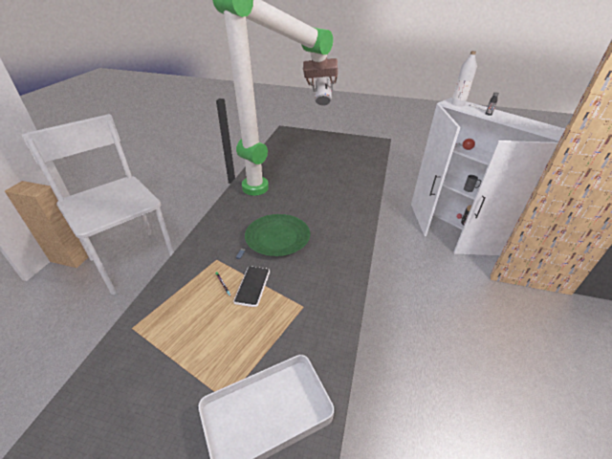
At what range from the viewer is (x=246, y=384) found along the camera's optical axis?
0.80 m

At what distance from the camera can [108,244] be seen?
2312mm

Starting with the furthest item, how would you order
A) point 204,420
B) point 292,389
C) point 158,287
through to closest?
point 158,287 > point 292,389 > point 204,420

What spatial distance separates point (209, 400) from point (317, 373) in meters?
0.26

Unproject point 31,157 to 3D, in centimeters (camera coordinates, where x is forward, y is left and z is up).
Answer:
(193.9, 157.1, 41.3)

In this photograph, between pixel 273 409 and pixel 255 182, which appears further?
pixel 255 182

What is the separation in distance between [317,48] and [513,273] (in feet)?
5.59

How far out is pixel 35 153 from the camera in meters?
1.72

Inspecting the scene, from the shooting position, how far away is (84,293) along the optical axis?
6.503 ft

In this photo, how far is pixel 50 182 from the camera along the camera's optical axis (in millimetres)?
1821

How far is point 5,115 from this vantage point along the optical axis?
5.816ft

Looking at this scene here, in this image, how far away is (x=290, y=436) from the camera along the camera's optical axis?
2.371ft

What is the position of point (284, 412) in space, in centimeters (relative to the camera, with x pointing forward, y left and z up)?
(76.0, 4.8, -41.0)

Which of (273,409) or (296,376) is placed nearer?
(273,409)

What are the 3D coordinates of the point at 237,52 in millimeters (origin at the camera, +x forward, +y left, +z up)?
(1099, 221, 574)

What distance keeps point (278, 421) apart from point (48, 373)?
1.47m

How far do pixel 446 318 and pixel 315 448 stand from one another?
1.39 meters

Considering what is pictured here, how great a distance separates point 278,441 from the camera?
715 millimetres

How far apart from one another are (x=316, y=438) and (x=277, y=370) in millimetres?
171

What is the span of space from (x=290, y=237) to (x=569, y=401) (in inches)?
58.81

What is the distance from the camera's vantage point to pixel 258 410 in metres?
0.76

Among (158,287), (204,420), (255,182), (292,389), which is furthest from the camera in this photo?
(255,182)
